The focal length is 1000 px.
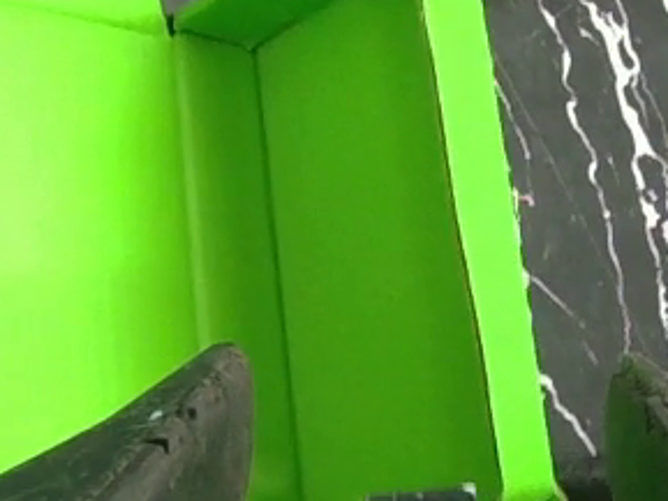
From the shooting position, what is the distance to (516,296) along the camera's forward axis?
0.20m

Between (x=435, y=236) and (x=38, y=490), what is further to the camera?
(x=435, y=236)

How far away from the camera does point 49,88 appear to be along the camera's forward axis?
0.23m

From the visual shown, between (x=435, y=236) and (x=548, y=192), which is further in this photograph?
(x=548, y=192)

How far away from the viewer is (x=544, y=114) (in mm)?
346

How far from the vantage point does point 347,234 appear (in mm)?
235

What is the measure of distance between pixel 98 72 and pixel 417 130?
0.08 meters

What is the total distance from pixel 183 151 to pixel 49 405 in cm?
7.0

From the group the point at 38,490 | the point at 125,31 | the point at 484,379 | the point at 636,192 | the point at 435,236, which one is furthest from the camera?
the point at 636,192

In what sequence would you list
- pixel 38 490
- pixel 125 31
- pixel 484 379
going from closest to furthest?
pixel 38 490
pixel 484 379
pixel 125 31

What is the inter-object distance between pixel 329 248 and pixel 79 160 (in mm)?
60

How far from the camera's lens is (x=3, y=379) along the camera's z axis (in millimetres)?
212

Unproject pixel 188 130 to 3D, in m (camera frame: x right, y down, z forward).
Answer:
(-0.035, -0.030, 0.253)

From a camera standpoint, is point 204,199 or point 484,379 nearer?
point 484,379

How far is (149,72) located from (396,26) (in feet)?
0.21

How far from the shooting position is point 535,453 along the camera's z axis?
0.632 ft

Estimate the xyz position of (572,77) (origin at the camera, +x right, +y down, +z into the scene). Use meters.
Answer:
(0.088, -0.064, 0.362)

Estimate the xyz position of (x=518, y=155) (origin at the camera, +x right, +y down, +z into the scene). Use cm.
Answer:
(6.3, -3.2, 33.2)

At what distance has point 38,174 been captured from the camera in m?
0.23

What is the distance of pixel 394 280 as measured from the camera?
0.726 feet

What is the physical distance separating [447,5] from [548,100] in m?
0.16

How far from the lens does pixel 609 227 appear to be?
0.36 m

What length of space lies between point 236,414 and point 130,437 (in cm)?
3.3
